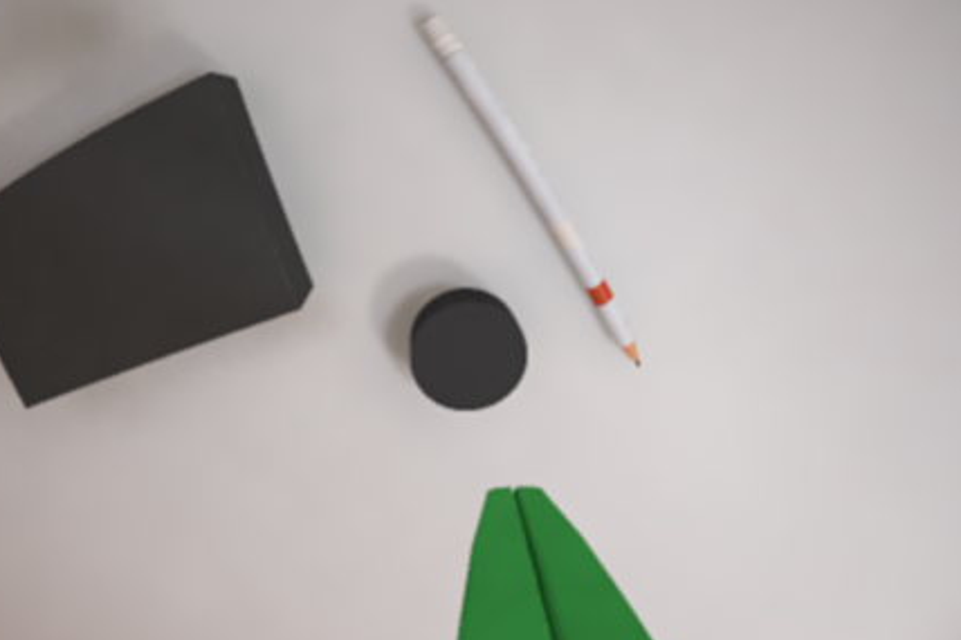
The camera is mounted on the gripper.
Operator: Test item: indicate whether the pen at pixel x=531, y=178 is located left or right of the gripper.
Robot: right
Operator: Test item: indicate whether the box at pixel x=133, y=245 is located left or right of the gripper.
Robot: left
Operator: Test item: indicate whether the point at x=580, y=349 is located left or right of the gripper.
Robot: right
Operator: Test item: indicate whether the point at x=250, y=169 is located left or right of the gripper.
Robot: left
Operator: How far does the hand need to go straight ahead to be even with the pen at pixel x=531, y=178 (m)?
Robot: 0.086 metres
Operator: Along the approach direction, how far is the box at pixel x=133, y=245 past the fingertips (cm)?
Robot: 6.4 centimetres
